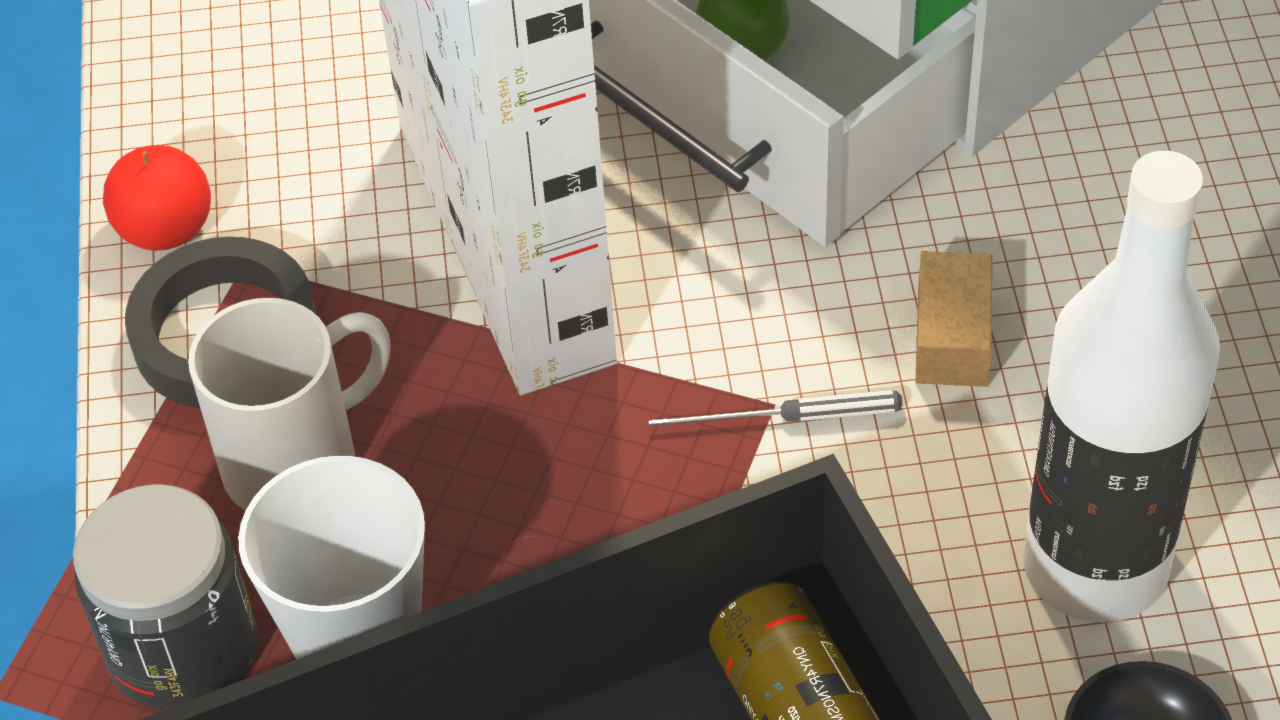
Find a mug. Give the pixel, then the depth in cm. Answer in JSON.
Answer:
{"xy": [272, 370], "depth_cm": 138.7}

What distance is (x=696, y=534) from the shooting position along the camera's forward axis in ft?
4.032

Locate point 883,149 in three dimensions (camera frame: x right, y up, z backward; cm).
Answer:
(13.8, 11.9, -145.2)

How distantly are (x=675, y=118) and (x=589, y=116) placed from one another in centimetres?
24.4

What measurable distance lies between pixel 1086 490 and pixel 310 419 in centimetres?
39.5

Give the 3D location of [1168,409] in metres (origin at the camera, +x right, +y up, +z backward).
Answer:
(0.241, -0.023, -1.174)

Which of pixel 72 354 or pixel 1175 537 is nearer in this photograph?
pixel 1175 537

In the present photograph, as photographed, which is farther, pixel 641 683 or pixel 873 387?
pixel 873 387

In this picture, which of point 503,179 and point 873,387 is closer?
point 503,179

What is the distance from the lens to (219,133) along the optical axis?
1.550 metres

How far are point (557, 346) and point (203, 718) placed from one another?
323 mm

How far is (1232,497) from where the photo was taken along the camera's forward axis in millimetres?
1361

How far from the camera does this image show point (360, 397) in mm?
1393

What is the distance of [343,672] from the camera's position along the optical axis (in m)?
1.192

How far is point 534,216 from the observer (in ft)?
4.297

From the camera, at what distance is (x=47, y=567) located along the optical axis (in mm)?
2226

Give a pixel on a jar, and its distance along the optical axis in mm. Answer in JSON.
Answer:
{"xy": [164, 596], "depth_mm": 1231}

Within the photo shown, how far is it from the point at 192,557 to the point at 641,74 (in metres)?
0.430

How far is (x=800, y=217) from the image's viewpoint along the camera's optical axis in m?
1.466
